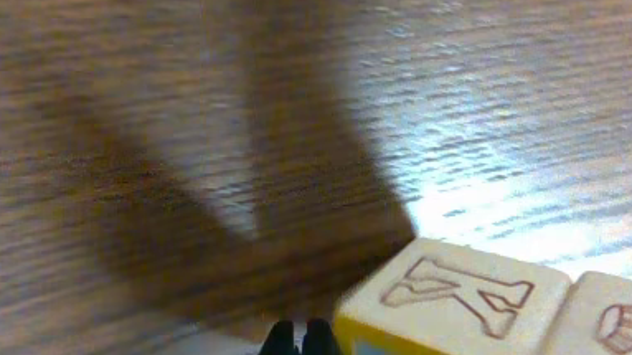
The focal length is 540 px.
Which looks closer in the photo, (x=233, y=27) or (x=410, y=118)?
(x=233, y=27)

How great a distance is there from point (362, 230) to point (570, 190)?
0.06 meters

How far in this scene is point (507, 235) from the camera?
123mm

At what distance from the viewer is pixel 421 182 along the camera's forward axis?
0.11m

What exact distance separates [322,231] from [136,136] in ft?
0.13

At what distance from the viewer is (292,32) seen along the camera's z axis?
0.277 ft

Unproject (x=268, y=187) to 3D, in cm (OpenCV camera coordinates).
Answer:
(-0.8, 0.2, 9.1)

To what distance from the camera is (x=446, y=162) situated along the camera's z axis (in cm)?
10.8

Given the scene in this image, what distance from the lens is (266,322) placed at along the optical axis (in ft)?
0.33

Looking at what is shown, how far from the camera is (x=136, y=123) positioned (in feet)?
0.26

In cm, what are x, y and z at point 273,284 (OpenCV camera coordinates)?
(-0.8, 1.9, 9.8)

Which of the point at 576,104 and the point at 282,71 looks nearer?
the point at 282,71

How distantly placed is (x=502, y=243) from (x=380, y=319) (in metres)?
0.05

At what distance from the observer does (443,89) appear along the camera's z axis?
0.334ft

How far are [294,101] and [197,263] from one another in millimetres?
31

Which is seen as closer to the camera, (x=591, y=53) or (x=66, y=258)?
(x=66, y=258)

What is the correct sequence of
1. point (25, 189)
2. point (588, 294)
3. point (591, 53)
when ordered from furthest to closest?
1. point (591, 53)
2. point (588, 294)
3. point (25, 189)

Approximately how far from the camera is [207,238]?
8.9cm

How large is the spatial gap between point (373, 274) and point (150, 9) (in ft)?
0.21

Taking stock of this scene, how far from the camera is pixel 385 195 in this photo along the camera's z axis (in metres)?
0.10

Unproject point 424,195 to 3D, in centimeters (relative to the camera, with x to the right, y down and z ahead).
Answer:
(2.2, 0.4, 10.8)

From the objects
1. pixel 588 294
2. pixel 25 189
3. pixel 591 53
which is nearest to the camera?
pixel 25 189
